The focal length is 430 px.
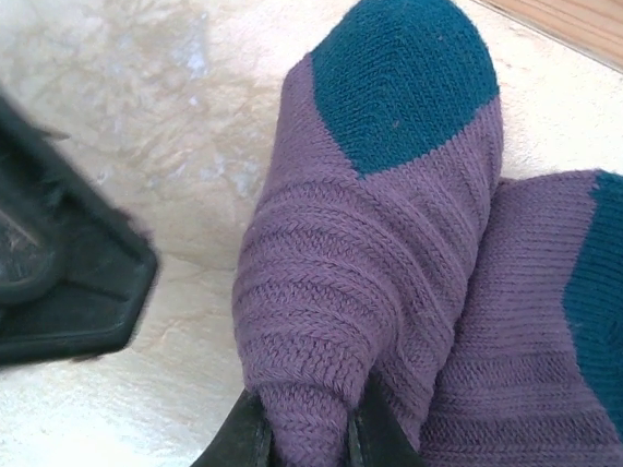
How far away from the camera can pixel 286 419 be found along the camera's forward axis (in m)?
0.07

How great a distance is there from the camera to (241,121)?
5.90 inches

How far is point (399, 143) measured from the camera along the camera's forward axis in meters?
0.09

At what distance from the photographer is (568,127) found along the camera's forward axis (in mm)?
140

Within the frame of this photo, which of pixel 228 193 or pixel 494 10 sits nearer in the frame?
pixel 228 193

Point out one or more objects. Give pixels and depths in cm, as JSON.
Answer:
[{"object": "purple sock", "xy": [361, 265], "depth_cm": 8.2}]

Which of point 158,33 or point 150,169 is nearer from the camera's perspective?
point 150,169

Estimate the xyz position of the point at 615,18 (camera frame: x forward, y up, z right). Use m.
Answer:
(0.137, 0.068, 0.096)

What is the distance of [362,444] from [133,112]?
14.0 cm

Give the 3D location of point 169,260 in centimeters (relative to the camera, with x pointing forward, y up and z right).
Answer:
(12.9, -0.8, -4.3)

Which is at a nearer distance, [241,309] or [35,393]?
[241,309]

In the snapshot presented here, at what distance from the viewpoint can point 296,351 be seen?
2.85 inches

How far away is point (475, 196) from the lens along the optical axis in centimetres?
10.2

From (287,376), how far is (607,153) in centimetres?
12.5

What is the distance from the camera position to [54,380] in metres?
0.12

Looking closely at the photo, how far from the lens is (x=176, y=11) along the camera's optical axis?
177 mm

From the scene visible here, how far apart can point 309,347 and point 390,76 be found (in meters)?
0.06

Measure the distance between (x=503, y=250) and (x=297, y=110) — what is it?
6.9cm
